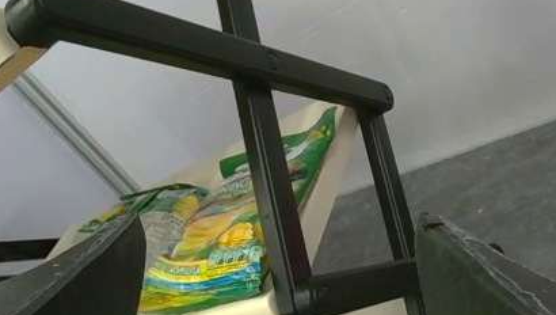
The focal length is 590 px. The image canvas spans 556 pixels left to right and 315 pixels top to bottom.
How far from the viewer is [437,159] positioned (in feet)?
2.570

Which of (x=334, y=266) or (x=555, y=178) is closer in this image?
(x=555, y=178)

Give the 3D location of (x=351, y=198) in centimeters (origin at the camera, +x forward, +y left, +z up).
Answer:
(84.3, -10.7, -5.9)

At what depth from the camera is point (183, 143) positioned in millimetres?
966

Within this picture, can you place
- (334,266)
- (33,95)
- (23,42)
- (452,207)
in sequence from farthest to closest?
(33,95), (334,266), (452,207), (23,42)

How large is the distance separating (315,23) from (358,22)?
5.7 cm

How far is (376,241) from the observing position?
725 millimetres

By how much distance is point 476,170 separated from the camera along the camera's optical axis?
70.9 centimetres

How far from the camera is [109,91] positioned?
37.50 inches

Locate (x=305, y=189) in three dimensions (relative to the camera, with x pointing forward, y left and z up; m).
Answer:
(0.388, -0.019, -0.021)

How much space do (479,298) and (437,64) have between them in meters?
0.664

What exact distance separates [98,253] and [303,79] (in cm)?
28.8

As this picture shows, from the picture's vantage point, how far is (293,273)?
13.11 inches

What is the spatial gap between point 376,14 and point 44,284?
2.192 feet

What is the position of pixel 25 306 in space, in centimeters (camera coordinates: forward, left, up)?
(8.7, 3.8, -2.2)

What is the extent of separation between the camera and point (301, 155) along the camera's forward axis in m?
0.415

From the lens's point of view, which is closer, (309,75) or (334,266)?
(309,75)

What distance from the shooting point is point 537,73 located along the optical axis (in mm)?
693

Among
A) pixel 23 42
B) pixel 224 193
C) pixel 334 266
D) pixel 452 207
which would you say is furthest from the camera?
pixel 334 266

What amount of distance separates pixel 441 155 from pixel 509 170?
124mm

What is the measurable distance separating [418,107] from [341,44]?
0.132 metres

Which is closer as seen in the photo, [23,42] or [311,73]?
[23,42]

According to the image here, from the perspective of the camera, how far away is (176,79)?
888mm
